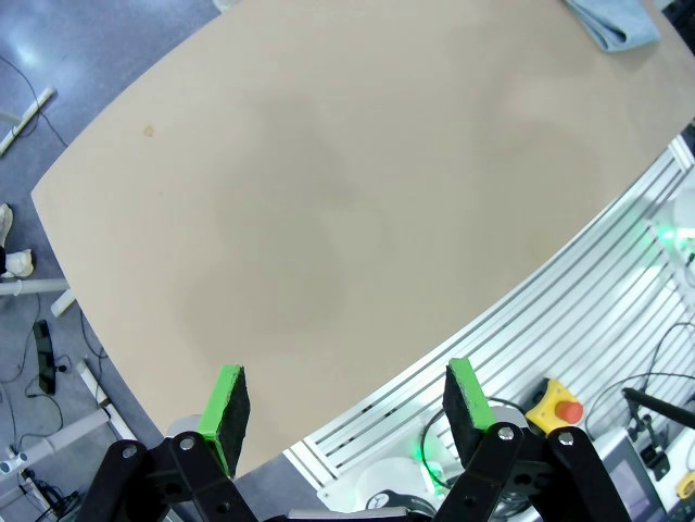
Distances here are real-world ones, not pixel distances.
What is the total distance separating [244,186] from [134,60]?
58.23 inches

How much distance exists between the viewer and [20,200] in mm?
1458

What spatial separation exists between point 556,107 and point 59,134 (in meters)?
1.97

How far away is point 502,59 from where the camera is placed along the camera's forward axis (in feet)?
1.63

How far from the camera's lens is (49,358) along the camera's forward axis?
143.5 centimetres

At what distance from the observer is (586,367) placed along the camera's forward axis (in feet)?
2.05

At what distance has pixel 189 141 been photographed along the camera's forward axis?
1.697 feet

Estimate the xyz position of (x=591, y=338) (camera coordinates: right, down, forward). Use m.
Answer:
(0.452, 0.129, 0.625)

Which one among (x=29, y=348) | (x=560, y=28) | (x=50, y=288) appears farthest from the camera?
(x=29, y=348)

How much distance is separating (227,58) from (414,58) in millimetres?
275

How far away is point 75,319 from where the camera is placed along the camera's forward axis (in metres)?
1.45

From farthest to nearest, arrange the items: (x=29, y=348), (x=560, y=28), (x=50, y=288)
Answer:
1. (x=29, y=348)
2. (x=50, y=288)
3. (x=560, y=28)

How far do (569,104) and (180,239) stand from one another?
1.973 ft

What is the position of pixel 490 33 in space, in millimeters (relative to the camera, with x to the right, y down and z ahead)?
(217, -355, 497)

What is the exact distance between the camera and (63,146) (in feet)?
4.74

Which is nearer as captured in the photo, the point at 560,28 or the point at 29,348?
the point at 560,28

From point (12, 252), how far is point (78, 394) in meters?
0.78

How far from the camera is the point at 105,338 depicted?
0.52 metres

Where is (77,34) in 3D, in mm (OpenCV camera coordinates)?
(-1399, -1217, 1444)

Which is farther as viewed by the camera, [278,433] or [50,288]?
[50,288]

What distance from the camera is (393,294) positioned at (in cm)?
50.5

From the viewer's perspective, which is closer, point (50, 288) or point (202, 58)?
point (202, 58)

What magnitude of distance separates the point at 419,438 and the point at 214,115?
615 mm
